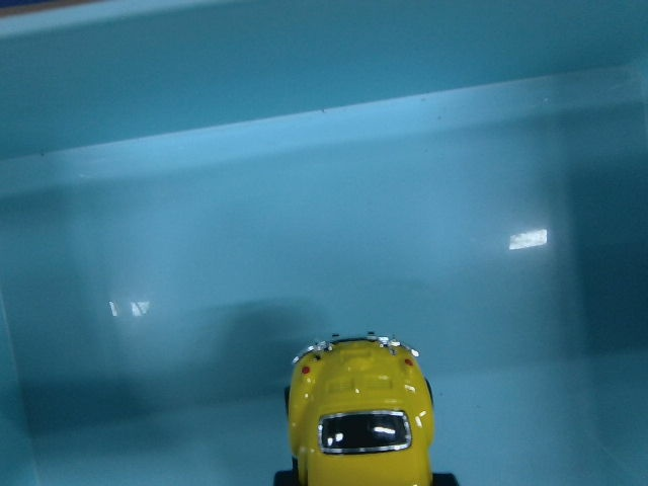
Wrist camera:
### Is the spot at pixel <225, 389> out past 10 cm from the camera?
yes

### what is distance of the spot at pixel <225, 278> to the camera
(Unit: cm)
approximately 20.9 cm

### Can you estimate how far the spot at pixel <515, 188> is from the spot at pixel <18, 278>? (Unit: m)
approximately 0.226 m

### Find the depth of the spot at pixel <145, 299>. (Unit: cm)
approximately 21.0 cm

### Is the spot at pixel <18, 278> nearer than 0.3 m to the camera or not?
yes

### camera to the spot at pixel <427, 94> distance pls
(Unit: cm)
approximately 20.4 cm

